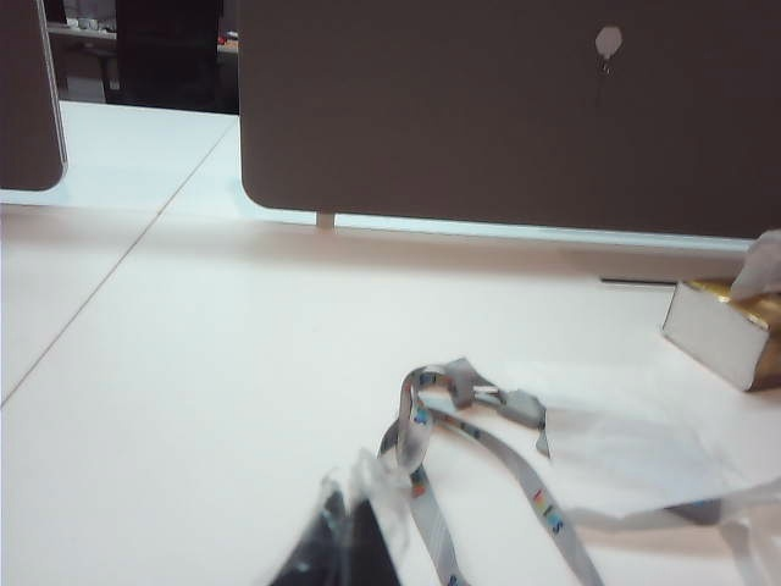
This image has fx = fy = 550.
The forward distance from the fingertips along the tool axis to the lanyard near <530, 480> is 0.17 m.
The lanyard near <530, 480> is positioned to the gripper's right.
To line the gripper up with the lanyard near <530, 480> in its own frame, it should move 0.08 m right and 0.17 m down.
